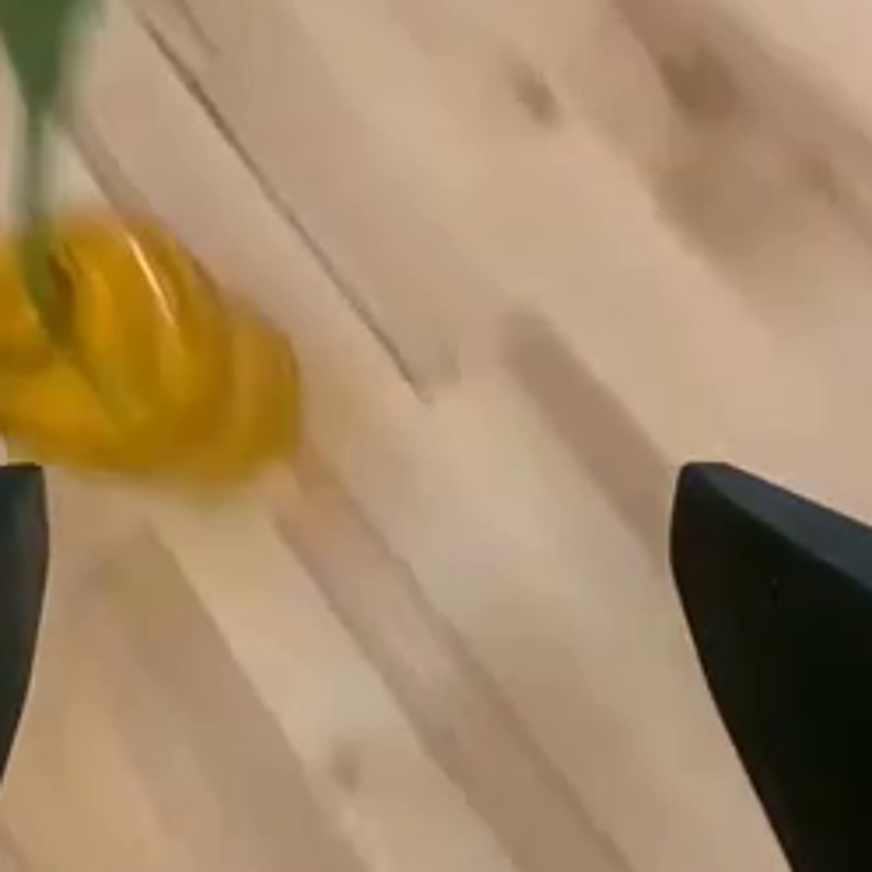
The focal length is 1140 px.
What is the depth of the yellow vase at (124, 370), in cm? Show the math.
True size ~ 5.7 cm
Edges: (109, 468), (148, 226)
Apparent size = sqrt((148 - 109)**2 + (468 - 226)**2) = 245 px
Depth = focal length * true size / apparent size = 1140 * 5.7 / 245 = 26.5 cm
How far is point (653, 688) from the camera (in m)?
0.300
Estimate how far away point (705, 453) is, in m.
0.310
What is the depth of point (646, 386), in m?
0.318
